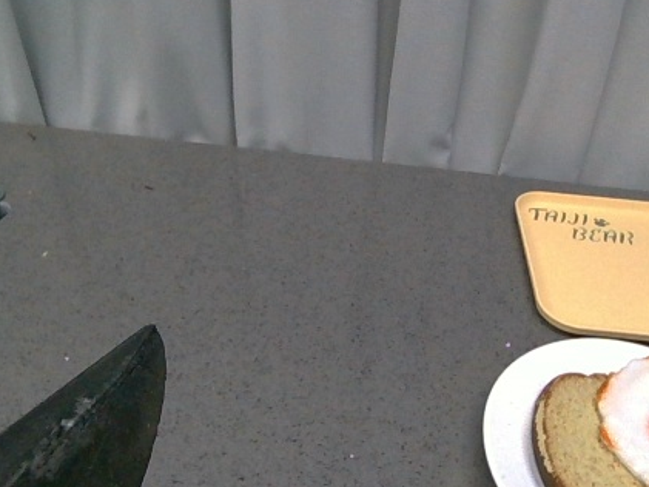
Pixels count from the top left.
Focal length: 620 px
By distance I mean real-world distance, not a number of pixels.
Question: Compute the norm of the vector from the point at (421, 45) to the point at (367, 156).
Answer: 156 millimeters

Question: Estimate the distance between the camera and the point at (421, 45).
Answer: 655 millimeters

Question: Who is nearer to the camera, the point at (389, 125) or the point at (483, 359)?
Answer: The point at (483, 359)

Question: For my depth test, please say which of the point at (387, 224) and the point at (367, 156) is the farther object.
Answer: The point at (367, 156)

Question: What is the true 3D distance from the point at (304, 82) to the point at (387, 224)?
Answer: 203 millimeters

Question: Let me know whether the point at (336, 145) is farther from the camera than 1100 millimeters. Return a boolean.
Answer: False

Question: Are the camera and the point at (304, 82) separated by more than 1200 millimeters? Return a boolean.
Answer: False

